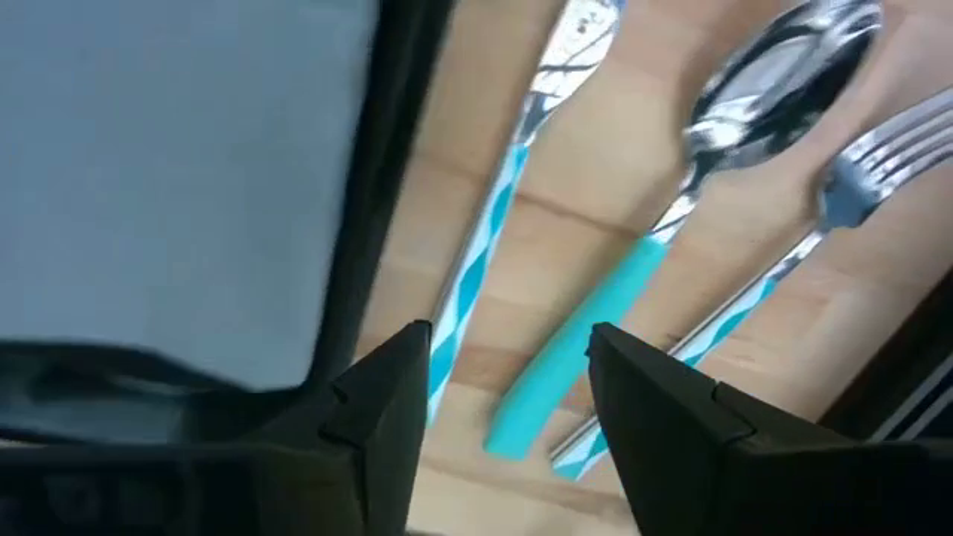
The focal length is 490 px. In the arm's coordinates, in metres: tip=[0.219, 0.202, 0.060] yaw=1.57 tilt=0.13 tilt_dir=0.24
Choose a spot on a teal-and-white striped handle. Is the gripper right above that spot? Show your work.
Teal-and-white striped handle: pixel (462, 295)
Where the gripper would land: (498, 230)
Offset right in the picture ≈ -0.013 m
Offset up in the picture ≈ -0.024 m
Picture right, in the arm's axes = (cos(yaw), sin(yaw)) = (cos(1.57), sin(1.57)) = (0.001, 1.000)
Picture up, in the arm's axes = (-sin(yaw), cos(yaw)) = (-1.000, 0.001)
Move = offset right × picture right + offset up × picture up = -0.013 × (0.001, 1.000) + (-0.024) × (-1.000, 0.001) = (0.024, -0.013) m
Goal = tip + move = (0.219, 0.202) + (0.024, -0.013) = (0.243, 0.189) m
Length of the move = √(0.024² + (-0.013)²) = 0.027 m
Lined up (within 0.02 m)? 0.027 ≥ 0.02, so no
